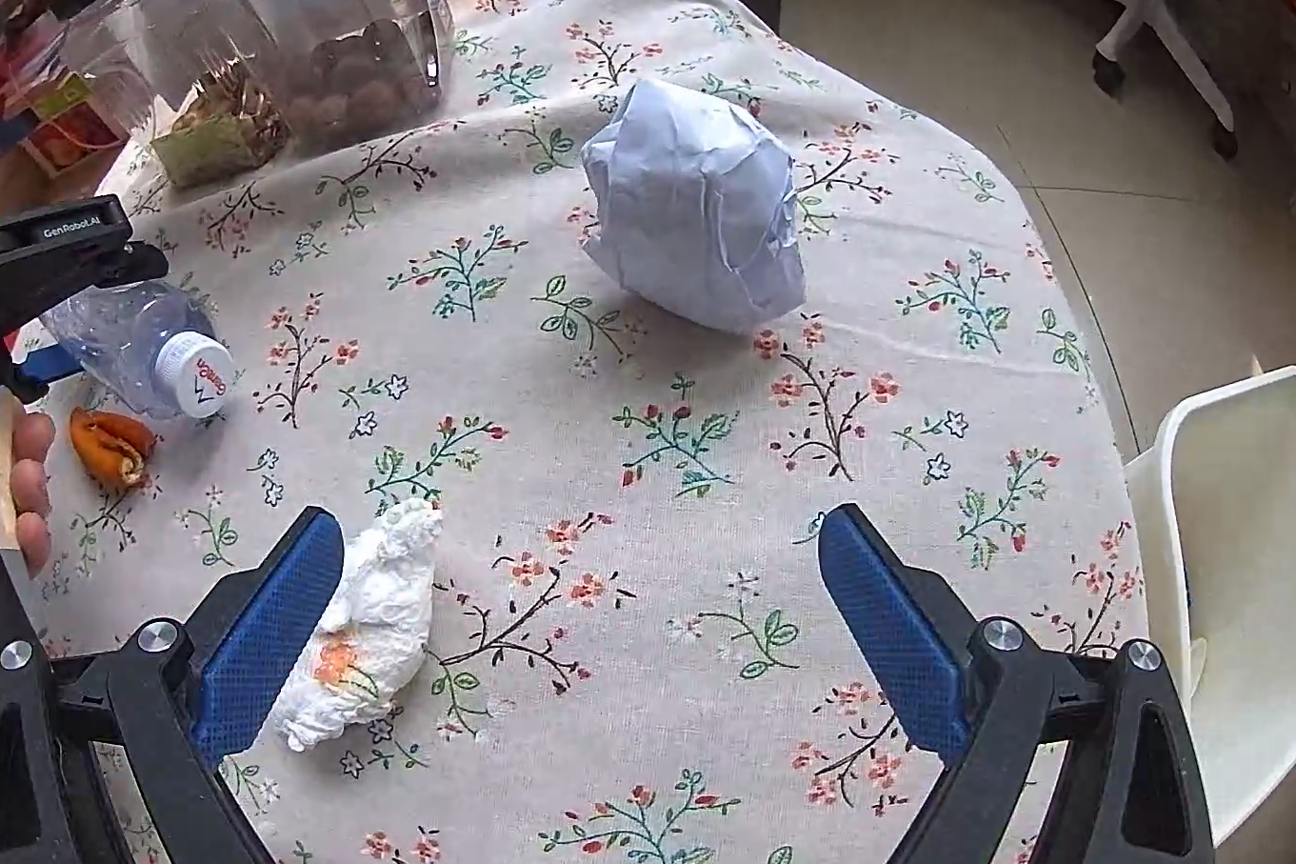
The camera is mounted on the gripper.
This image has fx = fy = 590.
* **the white tissue located at (691, 182)_width:** 5.8 cm.
* **the white tissue located at (691, 182) z distance from camera:** 15.6 cm.
